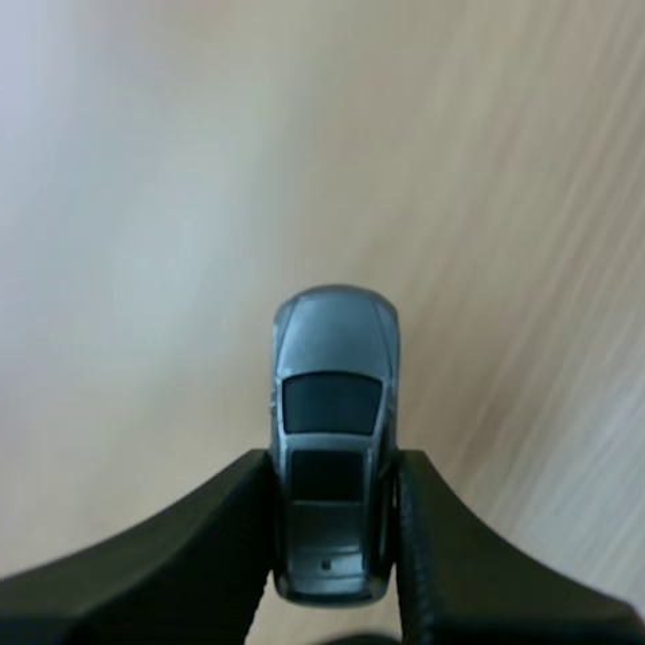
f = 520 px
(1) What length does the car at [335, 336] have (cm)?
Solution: About 6.5 cm
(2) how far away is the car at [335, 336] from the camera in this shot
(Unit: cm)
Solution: About 10.2 cm
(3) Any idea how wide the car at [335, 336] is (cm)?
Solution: About 2.5 cm
